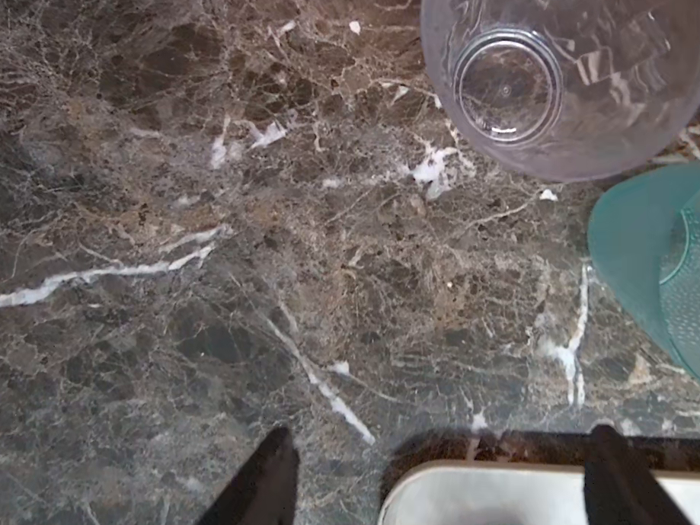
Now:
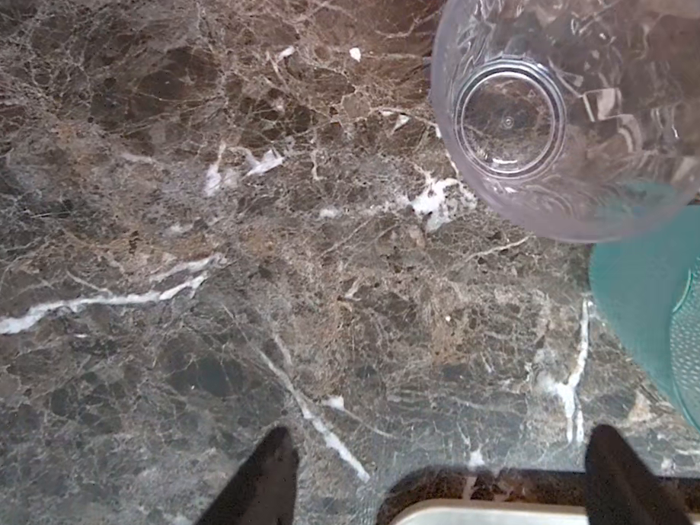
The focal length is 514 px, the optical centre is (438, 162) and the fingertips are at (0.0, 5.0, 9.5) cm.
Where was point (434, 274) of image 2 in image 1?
[435, 242]
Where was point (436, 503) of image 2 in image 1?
[440, 463]
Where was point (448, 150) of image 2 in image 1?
[448, 119]
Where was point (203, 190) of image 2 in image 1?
[209, 162]
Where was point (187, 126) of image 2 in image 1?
[193, 100]
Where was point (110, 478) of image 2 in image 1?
[124, 443]
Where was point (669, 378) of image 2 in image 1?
[667, 337]
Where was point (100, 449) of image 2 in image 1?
[115, 414]
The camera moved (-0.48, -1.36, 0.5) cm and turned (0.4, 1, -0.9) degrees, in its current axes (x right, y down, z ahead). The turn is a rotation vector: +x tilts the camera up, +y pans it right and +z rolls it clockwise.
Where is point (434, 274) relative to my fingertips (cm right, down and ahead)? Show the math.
Match in image 1: (435, 242)
Lens distortion: small
Without the rotation = (435, 242) rotated by (-0.4, -1, 0.9) degrees = (425, 246)
Disparity in y = 246 − 274 = -28 px
Pixels from centre = 246 − 162 = 84 px
Depth = (focal length × move down − pixels from centre × move ahead) ÷ disparity = (514 × (-1.36) − 84 × 0.5) ÷ (-28) = (-699.04 − 42) ÷ (-28) = -741.04 ÷ (-28) = 26.5 cm
Right of the camera ≈ -0.2 cm
Down from the camera ≈ 5.4 cm
Offset = (right, down, depth) − fingertips = (-0.2, 5.4, 26.5) − (0.0, 5.0, 9.5) = (-0.2, 0.4, 17.0) cm
Would the fingertips close on that exact spot? no
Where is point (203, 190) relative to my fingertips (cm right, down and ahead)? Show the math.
Match in image 1: (209, 162)
Lens distortion: small, but non-square pixels can throw off triangulation
Depth ≈ 27.2 cm
Right of the camera = (x − centre x) × depth ÷ focal length = (203 − 438) × 27.2 ÷ 514 = -12.4 cm
Down from the camera = (y − centre y) × depth ÷ focal length = (190 − 162) × 27.2 ÷ 514 = 1.5 cm
Offset = (right, down, depth) − fingertips = (-12.4, 1.5, 27.2) − (0.0, 5.0, 9.5) = (-12.4, -3.5, 17.7) cm
Would the fingertips close on that exact spot? no
